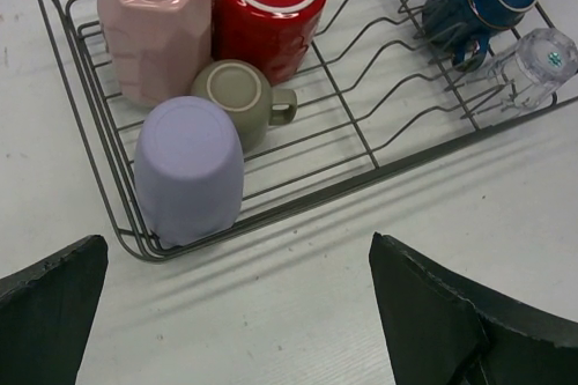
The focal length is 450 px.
(1) Moving the olive-beige cup seen at (235, 84) horizontally to reach the dark blue cup seen at (484, 2): right or left?
Solution: right
(2) is the olive-beige cup seen at (235, 84) down or up from the dark blue cup seen at (484, 2) in the photo? one word answer
Solution: down
(3) Does the width of the lavender cup seen at (189, 162) fall short of 3 centimetres? Answer yes or no.
Solution: No
(4) The lavender cup seen at (189, 162) stays where it is. Does the dark blue cup seen at (484, 2) need to be moved left or right to reach it?
Solution: left
(5) From the camera's point of view, does the lavender cup seen at (189, 162) need to move closer or farther to get to the dark blue cup seen at (484, 2)?
Solution: farther
(6) Image-space vertical direction of the lavender cup seen at (189, 162) relative to the olive-beige cup seen at (235, 84): up or down?
Solution: down
